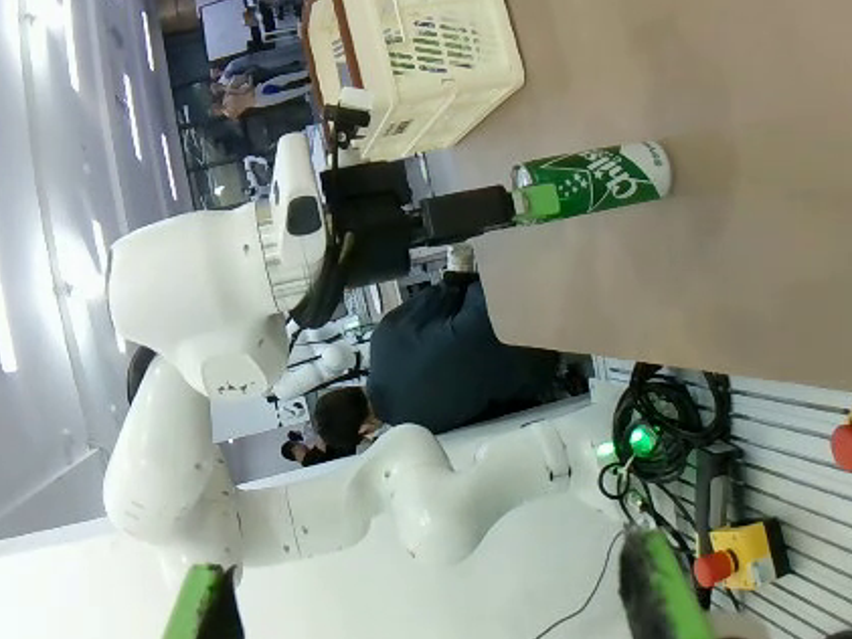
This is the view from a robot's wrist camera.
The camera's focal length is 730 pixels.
Q: If the green can at <612, 176> were pushed directly toward the centre of the photo, which way would it move in the image, right or left?
A: left
Q: For someone behind the camera facing the same way, is the green can at <612, 176> on their right-hand side?
A: yes
